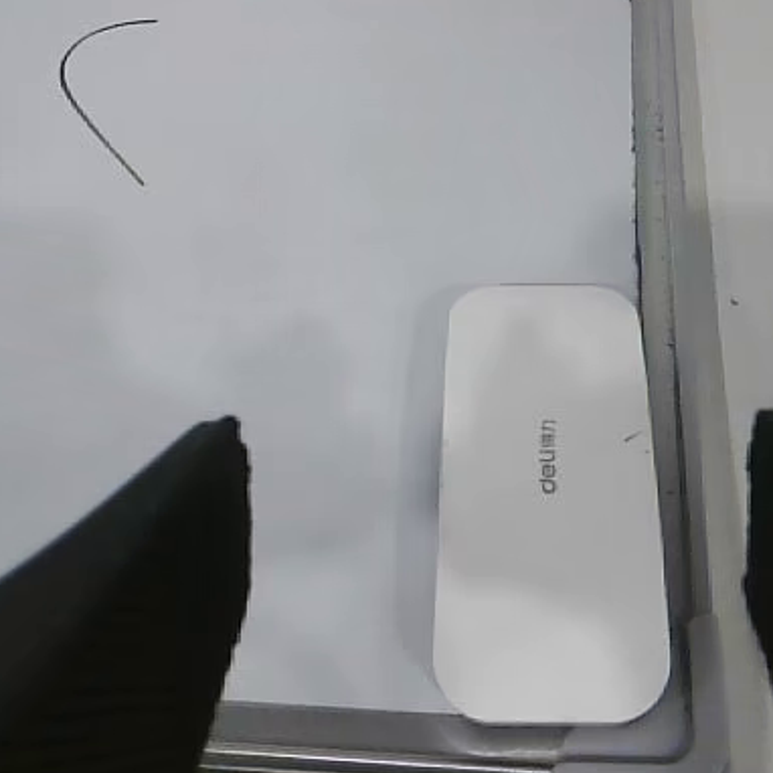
- Checking alignment with the white eraser @ (551, 634): does the arm go left or right?
- Right.
- Homework: in the wrist camera image, how far above or below the gripper axis is the white eraser @ (551, 634)?
- 11.6 cm down.
- In the direction the fingers point, how far is the white eraser @ (551, 634) ahead of the jaws?
- 9.4 cm.
